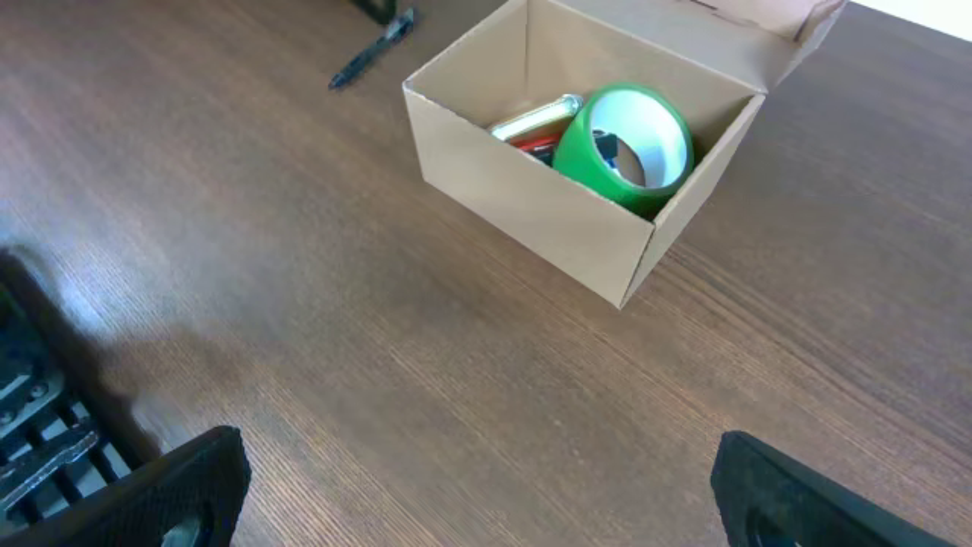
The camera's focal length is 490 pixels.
Input: Please estimate the fingertips' distance from the green tape roll. I need it in inches.
Output: about 13.0 inches
Input: how much further does the gripper need to advance to be level with the box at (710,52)
I need it in inches.
Output: about 11.8 inches
Input: I'd like to know the vertical offset, gripper frame, from my fingers' line to the box. I need it in inches.
Output: up: 2.7 inches
Input: Which side of the fingers is the box on, and how far over? I need it in inches.
Output: right: 6.1 inches
